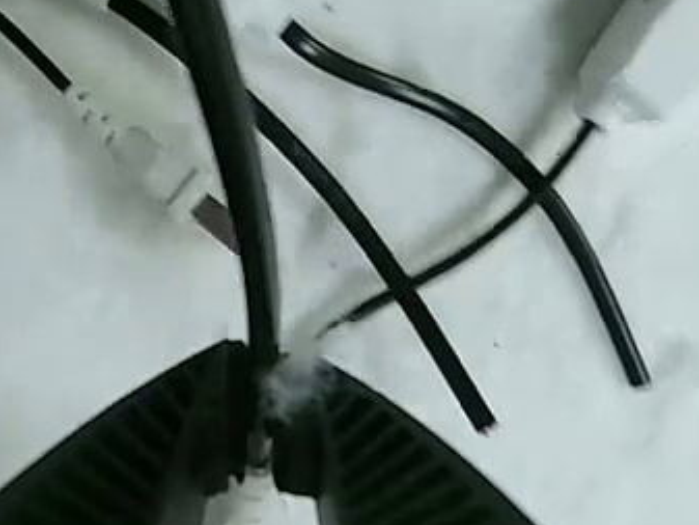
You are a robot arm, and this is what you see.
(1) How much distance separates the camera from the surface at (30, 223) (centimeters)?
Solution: 21.4
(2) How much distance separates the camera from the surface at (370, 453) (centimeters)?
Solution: 11.1
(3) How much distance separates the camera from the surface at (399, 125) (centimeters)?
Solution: 22.6
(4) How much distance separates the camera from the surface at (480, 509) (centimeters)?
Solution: 10.1
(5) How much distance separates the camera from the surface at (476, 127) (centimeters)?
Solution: 22.2
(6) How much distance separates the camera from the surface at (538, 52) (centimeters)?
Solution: 22.9
